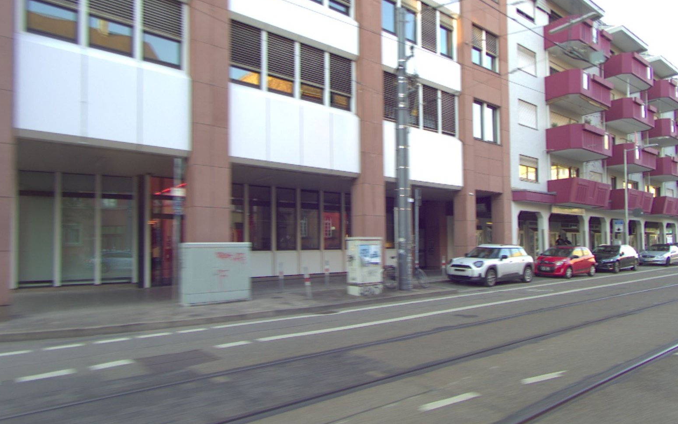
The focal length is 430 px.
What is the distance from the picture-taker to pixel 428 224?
79.7 feet

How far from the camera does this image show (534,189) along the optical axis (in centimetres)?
2189

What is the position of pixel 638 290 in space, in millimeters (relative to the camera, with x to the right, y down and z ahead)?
(9126, 2286, 12888)

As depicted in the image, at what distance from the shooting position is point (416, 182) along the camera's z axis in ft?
57.4

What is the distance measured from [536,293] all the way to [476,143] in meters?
8.78

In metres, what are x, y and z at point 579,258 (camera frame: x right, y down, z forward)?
(11.58, 2.16, 20.41)

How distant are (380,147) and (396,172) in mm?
2057

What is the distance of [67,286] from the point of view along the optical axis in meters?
13.8

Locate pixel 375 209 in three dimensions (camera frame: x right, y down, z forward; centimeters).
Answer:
(135, -7, 1564)

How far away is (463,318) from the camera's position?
28.4 ft

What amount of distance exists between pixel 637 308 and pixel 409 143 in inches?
385

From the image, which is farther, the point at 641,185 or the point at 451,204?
the point at 641,185

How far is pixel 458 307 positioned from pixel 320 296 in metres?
3.92

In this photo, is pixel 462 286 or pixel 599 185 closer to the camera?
pixel 462 286

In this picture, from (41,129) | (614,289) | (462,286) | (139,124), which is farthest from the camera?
(462,286)

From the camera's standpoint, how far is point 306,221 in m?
19.6

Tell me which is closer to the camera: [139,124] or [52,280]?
[139,124]

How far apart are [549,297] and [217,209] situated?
9.47 meters

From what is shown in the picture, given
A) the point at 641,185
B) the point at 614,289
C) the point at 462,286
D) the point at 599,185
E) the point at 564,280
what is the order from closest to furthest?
1. the point at 614,289
2. the point at 462,286
3. the point at 564,280
4. the point at 599,185
5. the point at 641,185

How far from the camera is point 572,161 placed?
25861 millimetres

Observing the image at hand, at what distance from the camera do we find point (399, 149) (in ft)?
46.7

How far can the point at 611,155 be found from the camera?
2741 centimetres

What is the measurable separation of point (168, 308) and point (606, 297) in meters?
11.3
